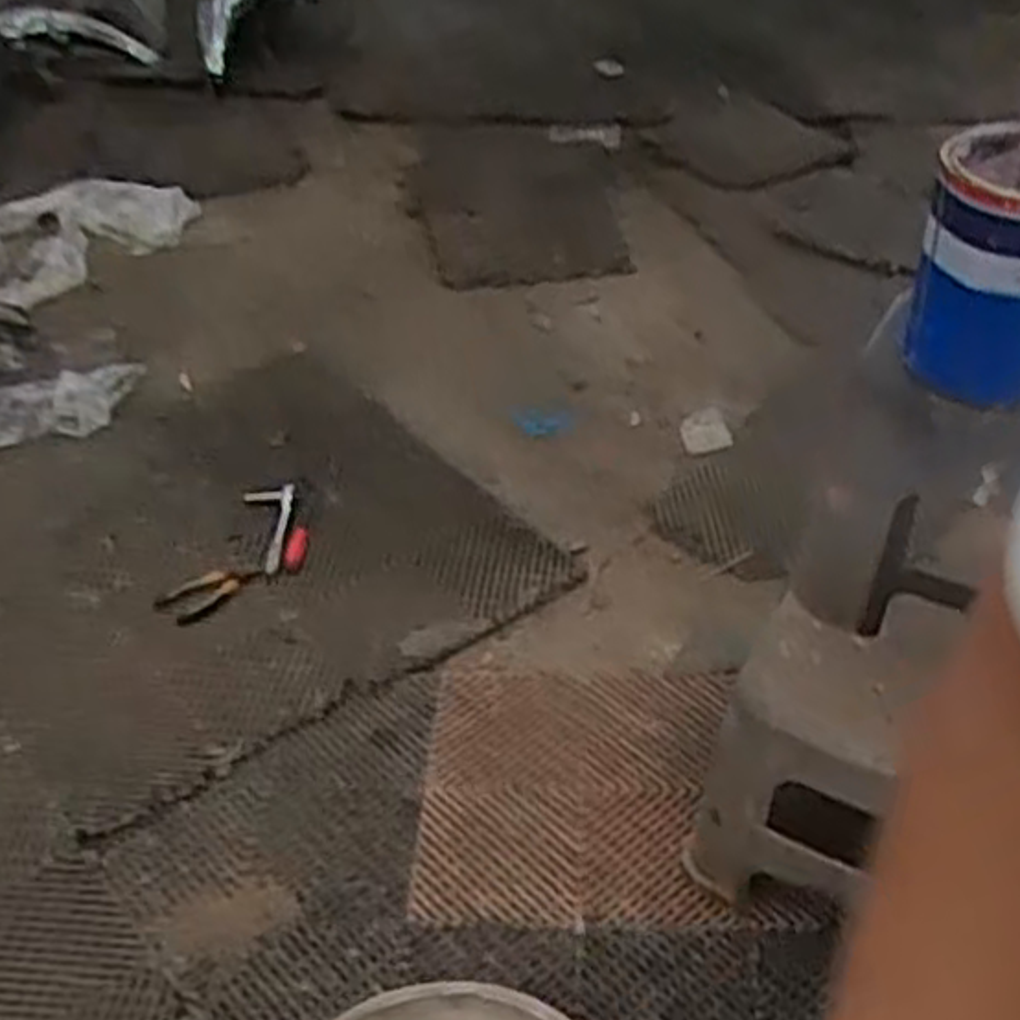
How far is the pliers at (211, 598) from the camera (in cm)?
178.9
